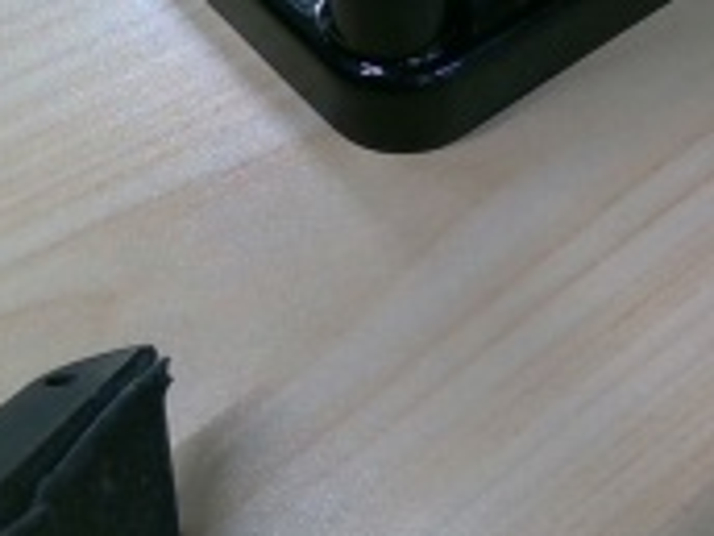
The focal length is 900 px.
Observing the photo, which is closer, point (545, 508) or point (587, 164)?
point (545, 508)

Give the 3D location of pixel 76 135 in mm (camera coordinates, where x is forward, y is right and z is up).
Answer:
(133, -39, 18)

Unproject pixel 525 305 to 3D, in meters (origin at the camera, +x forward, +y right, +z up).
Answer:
(0.112, 0.021, -0.005)

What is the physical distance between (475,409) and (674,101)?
5.5 cm

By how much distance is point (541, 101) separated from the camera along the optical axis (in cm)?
12.8

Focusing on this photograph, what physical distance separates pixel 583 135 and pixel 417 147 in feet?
0.077

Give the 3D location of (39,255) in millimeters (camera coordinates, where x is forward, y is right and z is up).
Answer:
(122, -41, 1)

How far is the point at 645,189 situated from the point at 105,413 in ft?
0.249

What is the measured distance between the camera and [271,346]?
0.112 m

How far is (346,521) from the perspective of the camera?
100 millimetres

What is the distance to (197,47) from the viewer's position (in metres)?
0.140

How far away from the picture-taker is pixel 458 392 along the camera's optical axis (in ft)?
0.350

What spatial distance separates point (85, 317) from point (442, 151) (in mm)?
51

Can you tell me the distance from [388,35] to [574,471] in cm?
5.9

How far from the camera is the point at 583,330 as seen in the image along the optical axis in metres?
0.109

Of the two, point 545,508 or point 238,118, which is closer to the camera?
point 545,508

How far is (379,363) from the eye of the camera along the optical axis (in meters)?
0.110

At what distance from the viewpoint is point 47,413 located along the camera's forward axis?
0.077 metres

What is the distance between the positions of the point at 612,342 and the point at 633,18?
0.054 metres

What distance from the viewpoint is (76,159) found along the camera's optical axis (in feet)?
0.427
